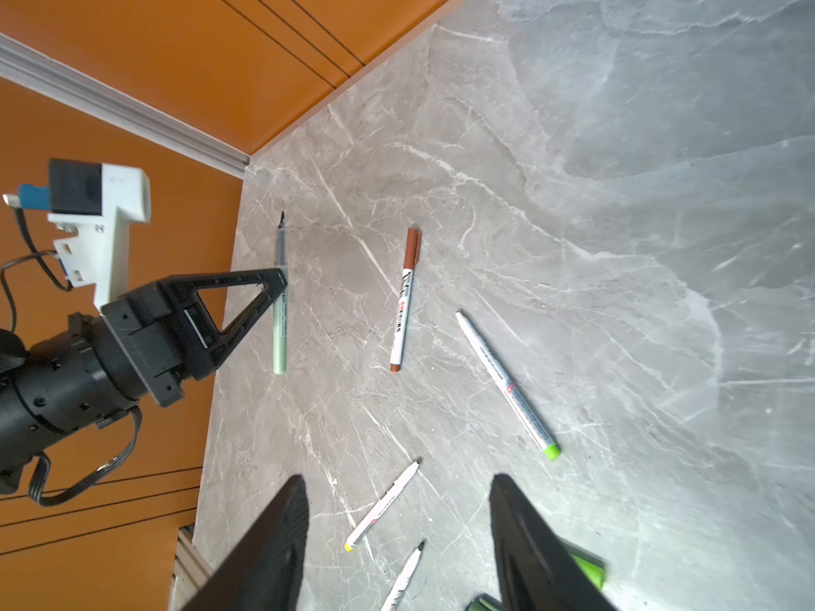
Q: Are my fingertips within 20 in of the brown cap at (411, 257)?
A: Yes.
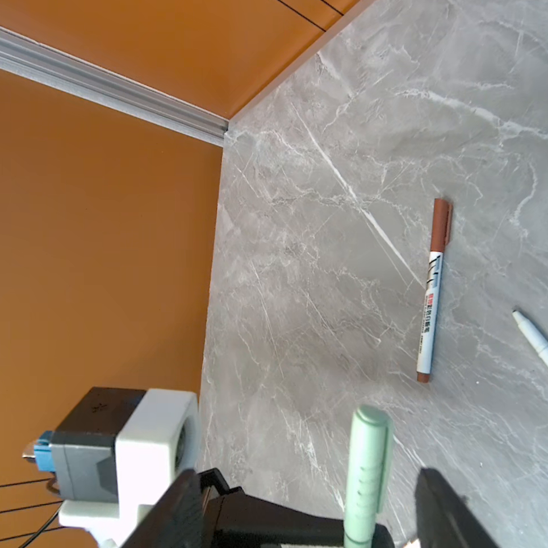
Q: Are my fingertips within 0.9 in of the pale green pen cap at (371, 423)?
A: No.
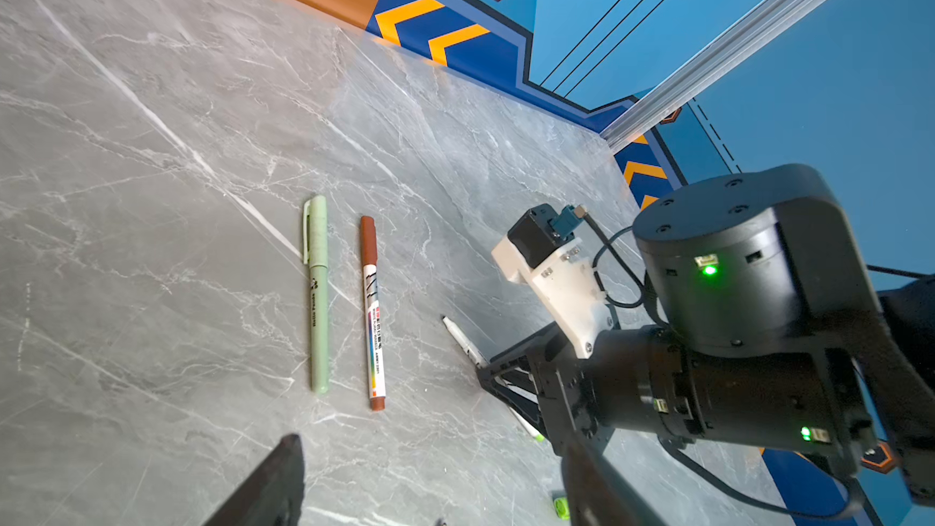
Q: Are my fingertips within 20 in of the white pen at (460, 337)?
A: Yes.
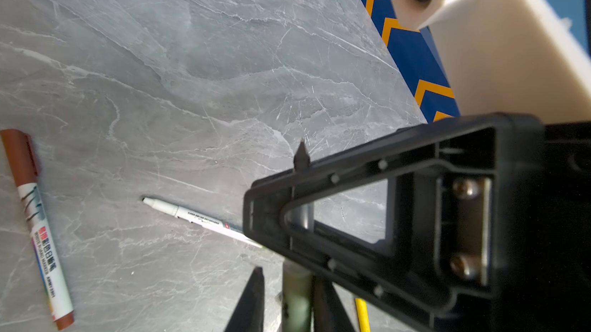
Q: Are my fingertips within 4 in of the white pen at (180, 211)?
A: No.
